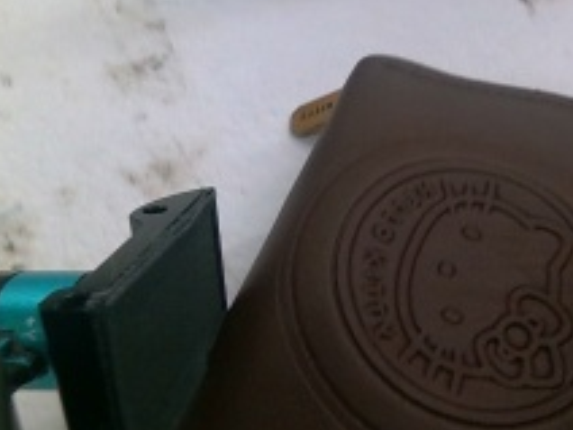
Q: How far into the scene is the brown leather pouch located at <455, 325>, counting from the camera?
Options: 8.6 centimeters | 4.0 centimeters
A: 8.6 centimeters
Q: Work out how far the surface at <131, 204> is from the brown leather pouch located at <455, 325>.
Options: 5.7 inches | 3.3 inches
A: 3.3 inches
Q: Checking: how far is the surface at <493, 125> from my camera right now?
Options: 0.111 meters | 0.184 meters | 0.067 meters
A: 0.111 meters
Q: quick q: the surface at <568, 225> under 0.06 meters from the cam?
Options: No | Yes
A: No
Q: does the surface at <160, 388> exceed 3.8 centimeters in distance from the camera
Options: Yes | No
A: Yes
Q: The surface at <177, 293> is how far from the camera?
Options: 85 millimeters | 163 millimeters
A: 85 millimeters
